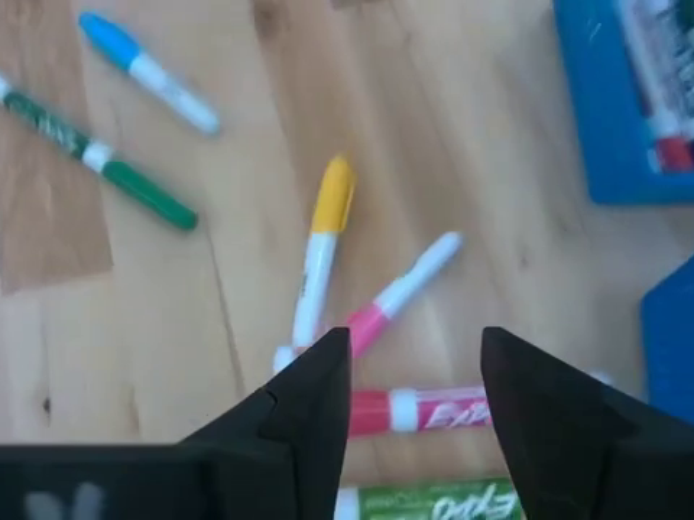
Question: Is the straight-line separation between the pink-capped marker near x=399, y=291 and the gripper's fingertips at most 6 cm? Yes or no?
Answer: no

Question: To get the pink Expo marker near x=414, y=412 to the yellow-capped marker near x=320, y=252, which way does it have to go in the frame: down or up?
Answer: up

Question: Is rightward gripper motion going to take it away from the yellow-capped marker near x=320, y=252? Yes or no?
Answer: yes

